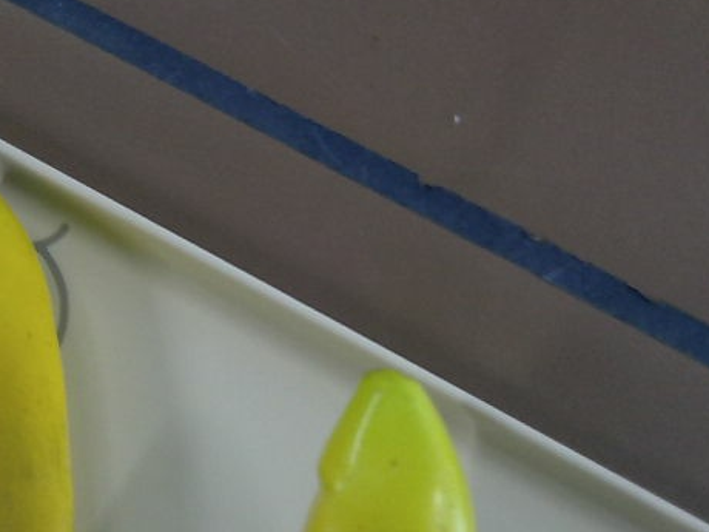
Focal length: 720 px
- Let me know whether the spot at pixel x=544, y=23 is farther from the camera than 3.5 inches.
- yes
- Could you estimate how far the spot at pixel x=495, y=19 is from the camera? [inches]
- 7.9 inches
- Depth estimate for the spot at pixel x=276, y=418, please. [inches]
- 7.3 inches
- Say the depth of the spot at pixel x=43, y=2. [inches]
- 7.9 inches
- Camera distance of the spot at pixel x=453, y=276? [inches]
- 7.6 inches
- Please report the distance between the lens and the spot at pixel x=288, y=23. [inches]
- 7.9 inches
- Is the gap between the camera and the spot at pixel x=588, y=346 smaller than 20 inches?
- yes
- distance the spot at pixel x=544, y=23 and the spot at pixel x=43, y=2
[inches]
- 5.6 inches
